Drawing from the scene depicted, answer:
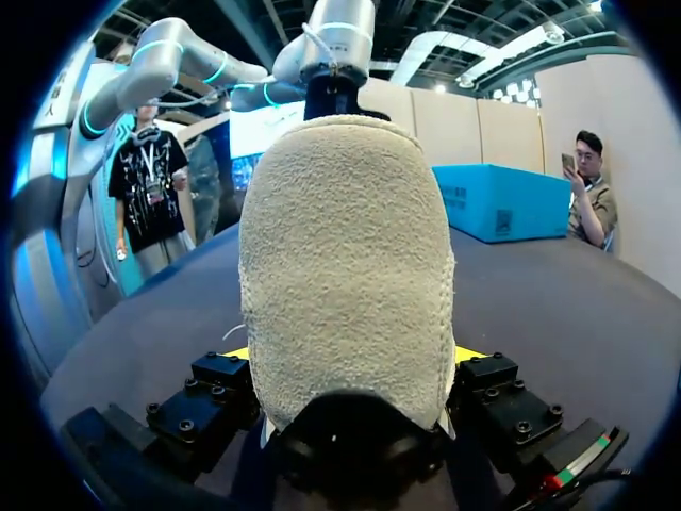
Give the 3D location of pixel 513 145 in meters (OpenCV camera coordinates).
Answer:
(1.789, -1.325, 1.820)

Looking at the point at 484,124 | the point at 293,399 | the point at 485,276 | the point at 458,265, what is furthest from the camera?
the point at 484,124

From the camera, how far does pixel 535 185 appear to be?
320 mm

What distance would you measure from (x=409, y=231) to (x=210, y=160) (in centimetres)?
254.7

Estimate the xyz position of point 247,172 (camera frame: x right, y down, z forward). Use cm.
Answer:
(-103.9, -85.4, 185.2)

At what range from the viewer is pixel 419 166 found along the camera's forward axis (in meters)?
0.064

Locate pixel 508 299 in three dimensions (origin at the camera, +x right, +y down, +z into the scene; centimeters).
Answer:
(15.3, 3.8, 18.5)

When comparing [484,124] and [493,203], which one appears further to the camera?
[484,124]

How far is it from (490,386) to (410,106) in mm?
2425

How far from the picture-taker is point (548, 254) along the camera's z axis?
27.9cm

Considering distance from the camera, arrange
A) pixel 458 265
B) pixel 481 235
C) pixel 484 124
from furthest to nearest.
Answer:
pixel 484 124 > pixel 481 235 > pixel 458 265

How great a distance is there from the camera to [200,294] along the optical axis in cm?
23.7

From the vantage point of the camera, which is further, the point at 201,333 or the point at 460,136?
the point at 460,136

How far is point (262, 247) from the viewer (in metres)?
0.061

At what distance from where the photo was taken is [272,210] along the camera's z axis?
61 millimetres

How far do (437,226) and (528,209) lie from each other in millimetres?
427

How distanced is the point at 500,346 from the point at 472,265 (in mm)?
157

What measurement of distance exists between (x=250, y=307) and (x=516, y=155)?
286.2 cm

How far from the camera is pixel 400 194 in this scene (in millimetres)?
61

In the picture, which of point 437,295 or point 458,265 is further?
point 458,265

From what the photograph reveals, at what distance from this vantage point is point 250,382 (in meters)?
0.077

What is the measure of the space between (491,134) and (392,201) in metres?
2.758

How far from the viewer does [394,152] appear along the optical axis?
61 millimetres
